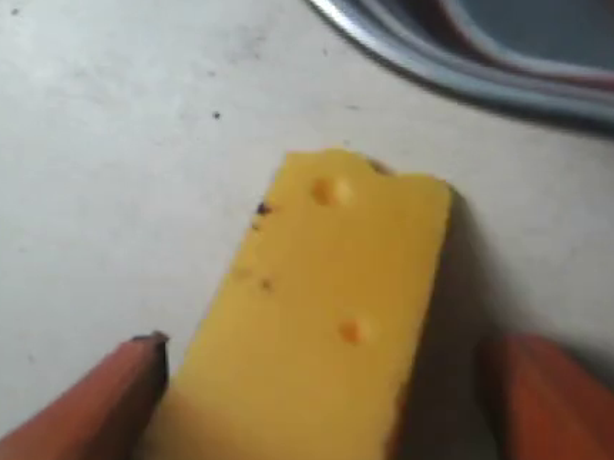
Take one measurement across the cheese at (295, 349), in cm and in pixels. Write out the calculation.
Actual size ~ 3.1 cm
Edge pixels: (204, 322), (407, 384)
Size in the image = sqrt((407 - 204)**2 + (384 - 322)**2) = 212 px
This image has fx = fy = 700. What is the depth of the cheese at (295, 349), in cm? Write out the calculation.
Distance from the camera = focal length * actual size / size in the image = 700 * 3.1 / 212 = 10.2 cm
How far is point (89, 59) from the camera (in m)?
0.15
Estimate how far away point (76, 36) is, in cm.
14.9
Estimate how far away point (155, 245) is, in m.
0.14
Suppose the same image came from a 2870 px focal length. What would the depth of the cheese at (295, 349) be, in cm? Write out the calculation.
Distance from the camera = focal length * actual size / size in the image = 2870 * 3.1 / 212 = 42.0 cm
